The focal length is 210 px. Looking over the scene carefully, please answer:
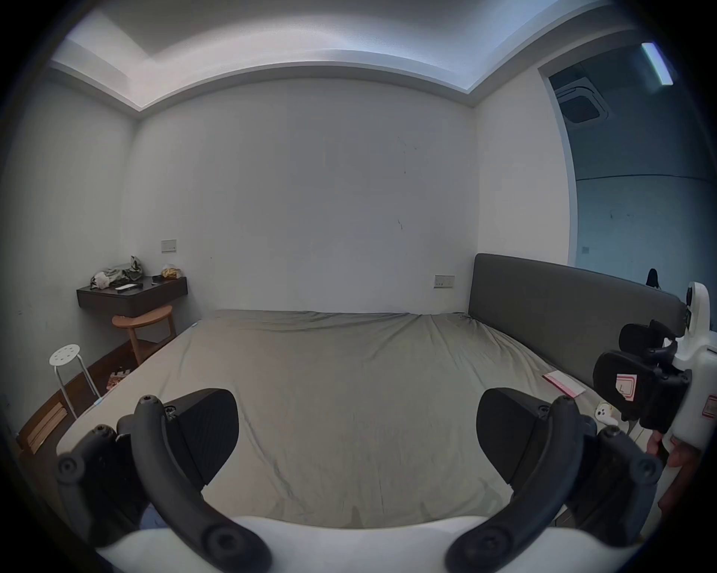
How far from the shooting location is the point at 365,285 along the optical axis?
148.6 cm

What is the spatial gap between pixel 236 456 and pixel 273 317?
1.03 metres

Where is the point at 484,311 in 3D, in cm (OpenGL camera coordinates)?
(92.2, -17.4, -137.5)

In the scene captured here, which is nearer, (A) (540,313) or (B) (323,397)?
(B) (323,397)

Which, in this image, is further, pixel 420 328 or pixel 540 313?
pixel 420 328

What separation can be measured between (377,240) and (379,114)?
985mm

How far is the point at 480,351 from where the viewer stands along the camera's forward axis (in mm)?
978

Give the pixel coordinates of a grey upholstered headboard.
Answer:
[562, 310]

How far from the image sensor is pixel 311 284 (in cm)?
144.1

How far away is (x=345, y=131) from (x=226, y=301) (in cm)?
151.4

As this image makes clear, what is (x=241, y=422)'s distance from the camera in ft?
1.57

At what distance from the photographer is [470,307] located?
1.56 meters

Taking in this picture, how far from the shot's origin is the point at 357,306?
151.2cm

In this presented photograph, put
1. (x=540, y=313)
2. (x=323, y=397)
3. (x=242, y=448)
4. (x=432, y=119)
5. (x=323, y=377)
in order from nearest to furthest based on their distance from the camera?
(x=242, y=448) < (x=323, y=397) < (x=323, y=377) < (x=540, y=313) < (x=432, y=119)

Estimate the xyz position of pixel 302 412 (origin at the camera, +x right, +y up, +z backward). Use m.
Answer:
(-0.173, -0.386, -0.567)

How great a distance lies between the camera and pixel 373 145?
50.64 inches

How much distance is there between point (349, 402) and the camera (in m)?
0.64

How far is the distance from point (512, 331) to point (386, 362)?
854 millimetres
